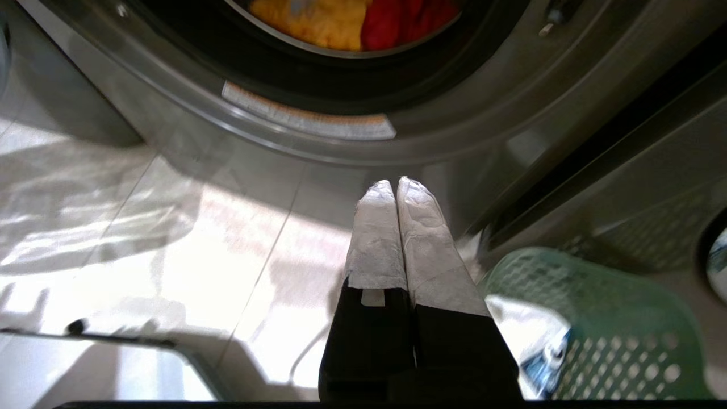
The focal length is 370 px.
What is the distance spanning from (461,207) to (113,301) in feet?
2.332

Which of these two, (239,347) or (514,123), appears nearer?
(514,123)

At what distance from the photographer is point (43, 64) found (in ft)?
1.574

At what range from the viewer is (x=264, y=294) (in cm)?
76.4

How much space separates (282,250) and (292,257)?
0.028 metres

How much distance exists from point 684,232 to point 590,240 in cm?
11.6

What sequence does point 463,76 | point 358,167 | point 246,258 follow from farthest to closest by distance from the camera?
point 246,258 > point 358,167 > point 463,76

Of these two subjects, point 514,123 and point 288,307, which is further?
point 288,307

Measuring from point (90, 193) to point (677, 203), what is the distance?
1047 mm

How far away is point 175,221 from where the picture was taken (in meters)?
0.801

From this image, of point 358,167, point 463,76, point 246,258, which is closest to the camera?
point 463,76

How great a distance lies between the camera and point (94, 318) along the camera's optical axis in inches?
28.42

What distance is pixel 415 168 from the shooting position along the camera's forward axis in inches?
21.93

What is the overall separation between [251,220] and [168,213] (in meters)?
0.181

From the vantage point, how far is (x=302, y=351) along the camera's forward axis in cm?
73.0

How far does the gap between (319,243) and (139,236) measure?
15.18 inches

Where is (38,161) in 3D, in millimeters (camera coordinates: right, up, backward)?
(-729, 96, -813)

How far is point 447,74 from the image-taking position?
432 mm

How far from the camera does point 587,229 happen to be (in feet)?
1.800

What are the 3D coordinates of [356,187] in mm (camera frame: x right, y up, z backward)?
(-16, 29, -633)

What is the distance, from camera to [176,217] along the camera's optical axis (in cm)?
80.3

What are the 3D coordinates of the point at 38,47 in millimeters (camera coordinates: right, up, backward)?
(-405, 194, -452)

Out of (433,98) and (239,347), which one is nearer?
(433,98)
